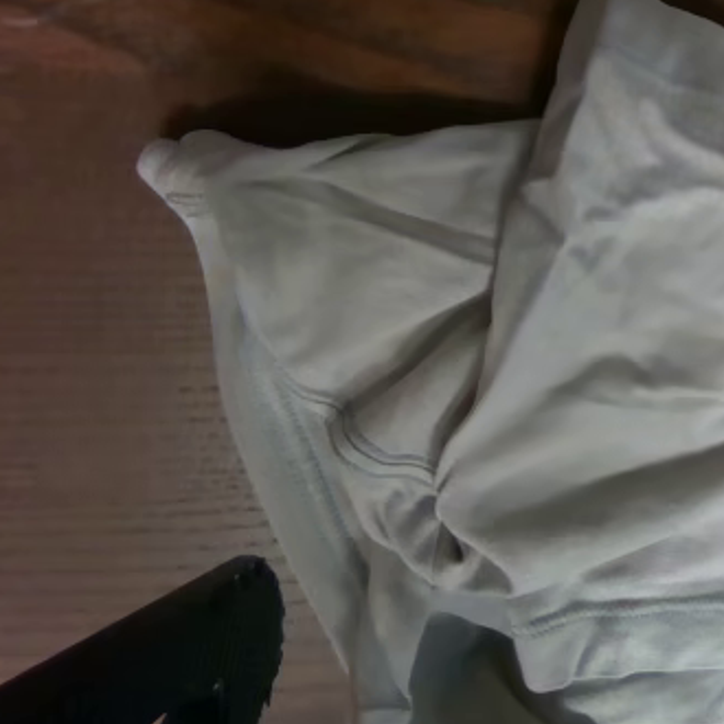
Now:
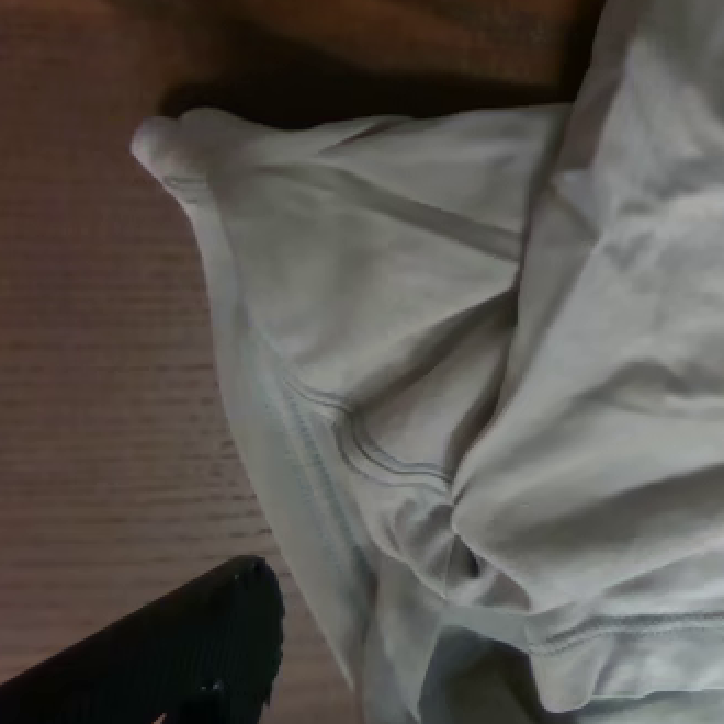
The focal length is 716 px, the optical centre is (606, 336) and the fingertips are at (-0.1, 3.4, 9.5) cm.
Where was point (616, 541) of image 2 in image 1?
[591, 526]
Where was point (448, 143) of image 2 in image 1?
[426, 158]
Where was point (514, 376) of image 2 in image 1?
[490, 370]
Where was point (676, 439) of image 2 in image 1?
[645, 430]
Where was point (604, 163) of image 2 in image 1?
[568, 172]
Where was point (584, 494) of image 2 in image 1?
[560, 483]
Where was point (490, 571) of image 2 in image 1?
[473, 556]
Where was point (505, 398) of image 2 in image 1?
[482, 391]
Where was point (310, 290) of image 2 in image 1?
[301, 295]
